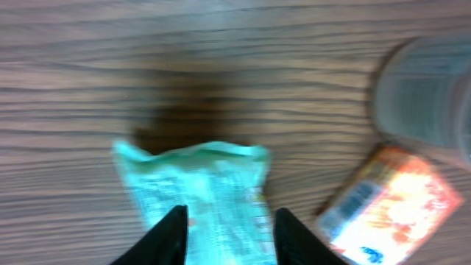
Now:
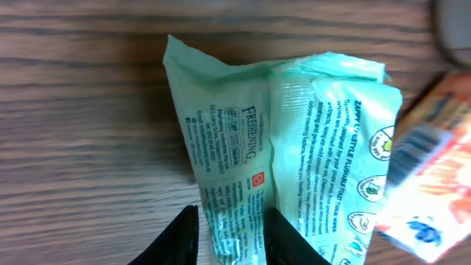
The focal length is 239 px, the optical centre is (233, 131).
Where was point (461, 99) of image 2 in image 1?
[389, 164]
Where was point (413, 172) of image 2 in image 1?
[357, 212]
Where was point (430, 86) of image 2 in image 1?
[374, 152]
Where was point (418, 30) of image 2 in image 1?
[362, 118]
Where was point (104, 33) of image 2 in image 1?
[167, 116]
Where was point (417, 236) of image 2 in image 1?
[366, 257]
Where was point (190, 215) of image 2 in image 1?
on the gripper
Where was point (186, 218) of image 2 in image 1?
on the gripper
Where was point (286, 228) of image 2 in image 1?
on the gripper
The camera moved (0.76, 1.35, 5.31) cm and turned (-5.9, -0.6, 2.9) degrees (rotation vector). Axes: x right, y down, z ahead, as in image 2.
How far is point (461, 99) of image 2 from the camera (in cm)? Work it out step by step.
Same point in image 1: (389, 164)
Lens distortion: small
Corrected for the turn = (389, 164) rotated by (5.9, 0.6, -2.9) degrees = (392, 131)
Parallax in x = 392 − 461 = -69 px
Pixels from centre = 392 − 233 = 159 px
Depth = (focal length × move right − pixels from centre × move ahead) / parallax = (239 × 0.76 − 159 × 5.31) / (-69) = (181.64 − 844.29) / (-69) = -662.65 / (-69) = 9.6 cm
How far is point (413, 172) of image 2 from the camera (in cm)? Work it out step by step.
Same point in image 1: (357, 212)
Lens distortion: small
Corrected for the turn = (357, 212) rotated by (5.9, 0.6, -2.9) degrees = (360, 180)
Parallax in x = 360 − 413 = -53 px
Pixels from centre = 360 − 233 = 127 px
Depth = (focal length × move right − pixels from centre × move ahead) / parallax = (239 × 0.76 − 127 × 5.31) / (-53) = (181.64 − 674.37) / (-53) = -492.73 / (-53) = 9.3 cm
